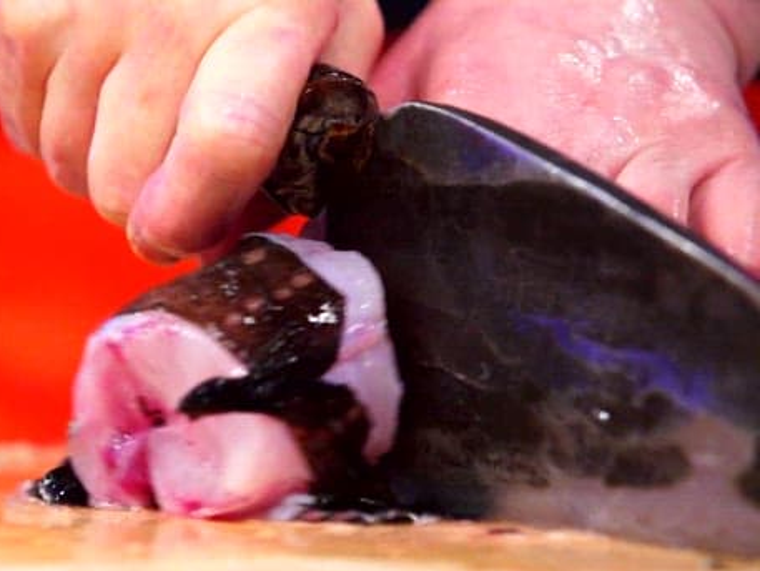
Let me know the depth of the dark fish piece near column 236, row 385.
about 43.4 centimetres
